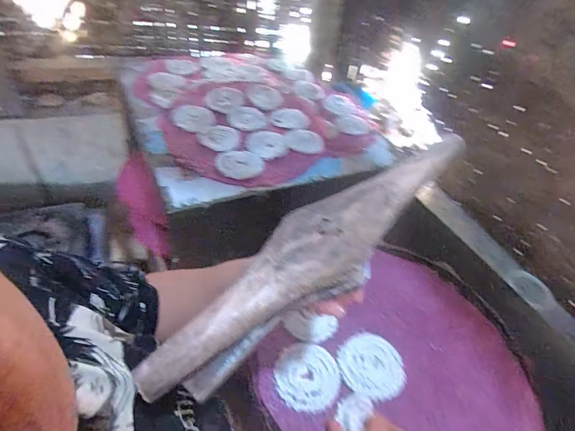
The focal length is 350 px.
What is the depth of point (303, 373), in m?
0.433
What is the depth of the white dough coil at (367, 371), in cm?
45.8
